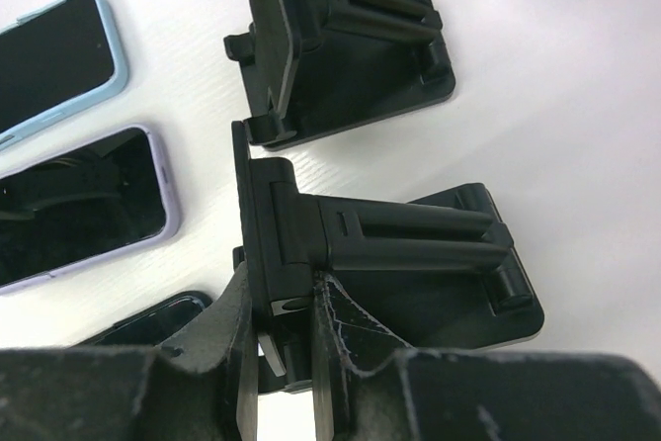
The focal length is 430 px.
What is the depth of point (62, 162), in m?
0.270
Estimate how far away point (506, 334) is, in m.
0.165
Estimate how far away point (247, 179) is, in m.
0.124
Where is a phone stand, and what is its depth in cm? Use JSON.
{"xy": [339, 53], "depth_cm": 24.3}
